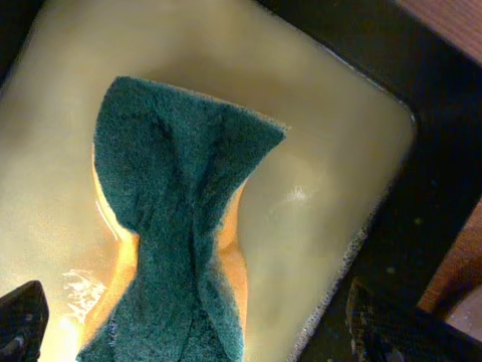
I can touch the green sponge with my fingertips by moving 1 centimeter left, 3 centimeters up and 4 centimeters forward.
